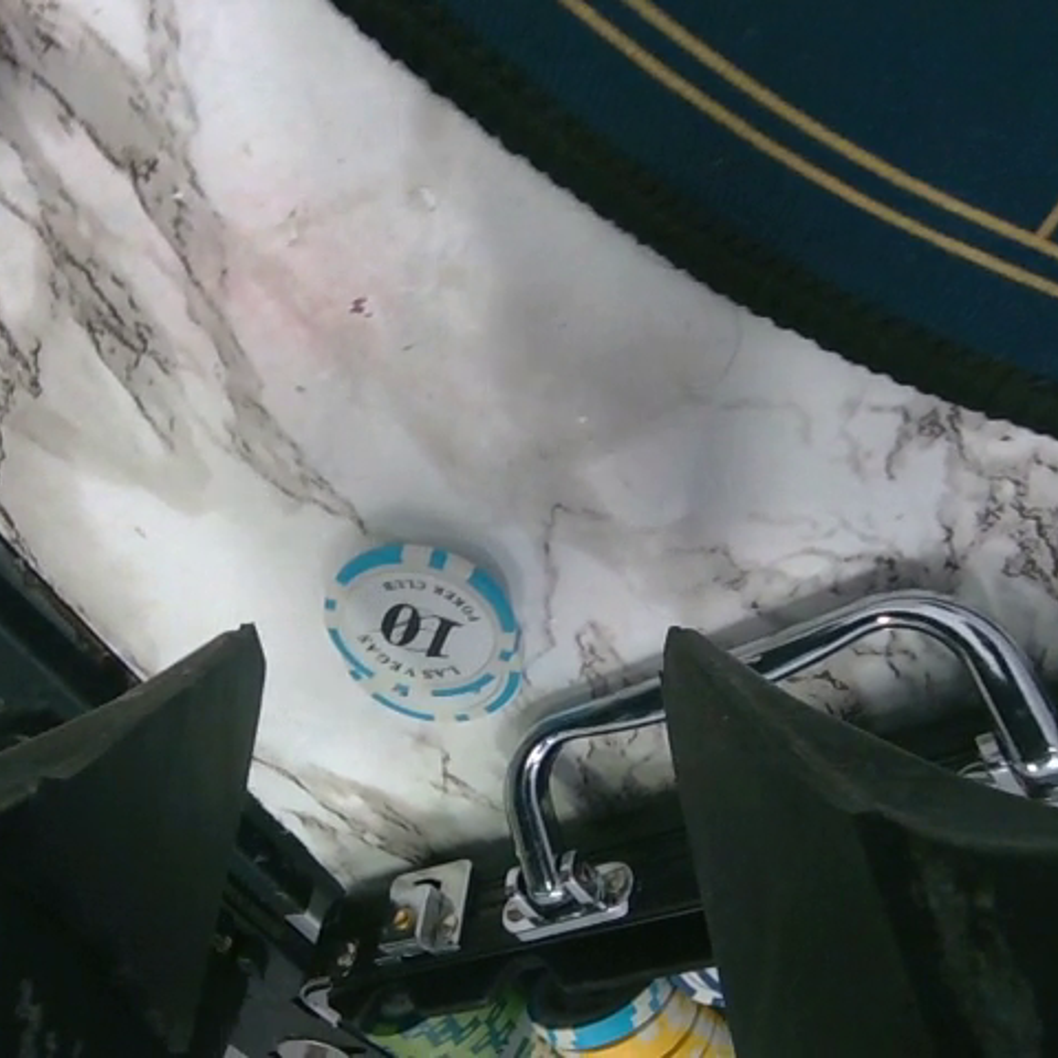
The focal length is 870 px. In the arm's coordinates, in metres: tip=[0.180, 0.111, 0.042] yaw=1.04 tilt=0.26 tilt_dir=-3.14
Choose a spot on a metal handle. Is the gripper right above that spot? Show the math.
Metal handle: pixel (1039, 750)
Spot straight below the gripper: (481, 556)
Offset right in the picture ≈ 0.098 m
Offset up in the picture ≈ -0.013 m
Picture right, in the arm's axes = (cos(yaw), sin(yaw)) = (cos(1.04), sin(1.04)) = (0.506, 0.862)
Picture up, in the arm's axes = (-sin(yaw), cos(yaw)) = (-0.862, 0.506)
Move = offset right × picture right + offset up × picture up = 0.098 × (0.506, 0.862) + (-0.013) × (-0.862, 0.506) = (0.061, 0.078) m
New position = tip + move = (0.180, 0.111) + (0.061, 0.078) = (0.241, 0.189) m
Distance to move = √(0.061² + 0.078²) = 0.099 m
Lined up (within 0.02 m)? 0.099 ≥ 0.02, so no
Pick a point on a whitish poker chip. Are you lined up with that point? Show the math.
Whitish poker chip: pixel (422, 622)
Spot straight below the gripper: (481, 556)
Offset right in the picture ≈ -0.013 m
Offset up in the picture ≈ -0.017 m
Picture right, in the arm's axes = (cos(yaw), sin(yaw)) = (cos(1.04), sin(1.04)) = (0.506, 0.862)
Picture up, in the arm's axes = (-sin(yaw), cos(yaw)) = (-0.862, 0.506)
Move = offset right × picture right + offset up × picture up = -0.013 × (0.506, 0.862) + (-0.017) × (-0.862, 0.506) = (0.008, -0.020) m
New position = tip + move = (0.180, 0.111) + (0.008, -0.020) = (0.188, 0.091) m
Distance to move = √(0.008² + (-0.020)²) = 0.022 m
Lined up (within 0.02 m)? 0.022 ≥ 0.02, so no
